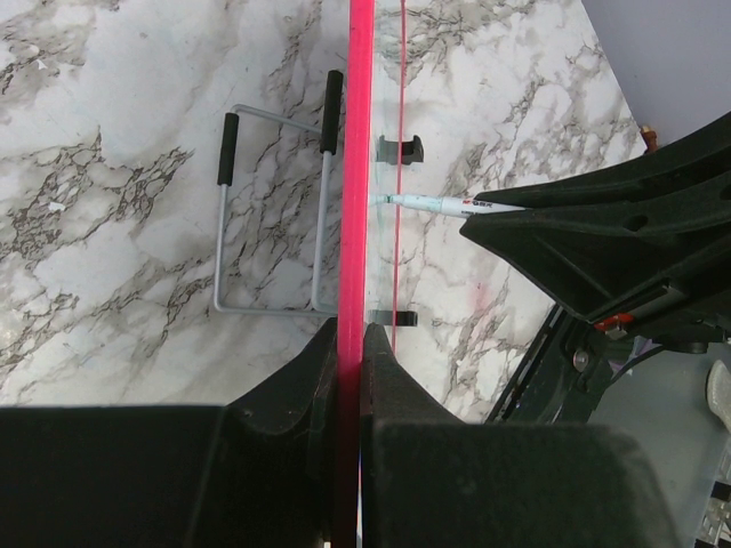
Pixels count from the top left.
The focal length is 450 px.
Prompt: Along the viewing direction, how far away is the marker at (440, 204)? Tell me briefly.
Response: Around 235 millimeters.

Prompt: What distance separates the spot at pixel (649, 107) from the camera? Tell me briefly.
Response: Looks like 662 millimeters.

Prompt: What is the true 3D distance from the spot at pixel (649, 107) to the marker at (440, 204)? Answer in a sentence.
Response: That's roughly 613 millimeters.

Prompt: How far does the spot at pixel (159, 147) lie from the point of view of this shot? Answer in a sentence.
Response: It's about 303 millimeters away.

Prompt: What's the z-distance of the spot at pixel (150, 137) from the camera? Tell me briefly.
Response: About 300 millimeters from the camera.

